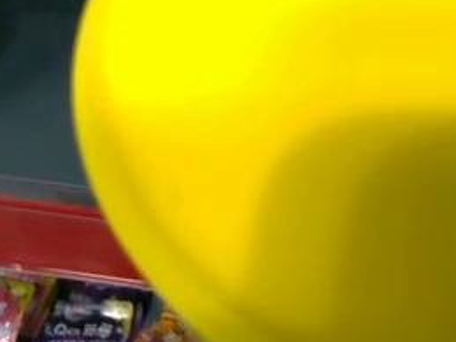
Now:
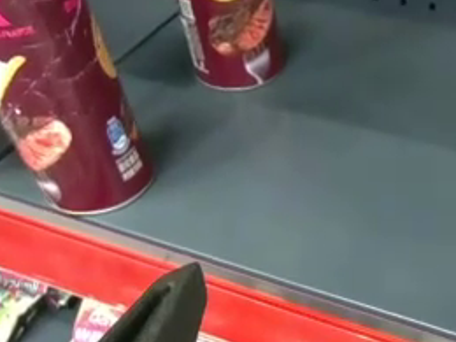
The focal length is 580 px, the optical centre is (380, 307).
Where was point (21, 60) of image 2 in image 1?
out of view
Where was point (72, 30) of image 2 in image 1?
out of view
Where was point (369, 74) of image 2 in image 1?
out of view
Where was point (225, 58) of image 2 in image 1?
out of view
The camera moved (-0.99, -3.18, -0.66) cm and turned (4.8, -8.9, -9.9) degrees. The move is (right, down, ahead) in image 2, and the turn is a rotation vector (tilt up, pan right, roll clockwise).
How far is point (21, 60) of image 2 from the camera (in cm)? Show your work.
In image 1: out of view, so can't triangulate
Depth ≈ 25.5 cm
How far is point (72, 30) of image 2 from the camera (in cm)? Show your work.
In image 1: out of view, so can't triangulate
Depth ≈ 26.4 cm
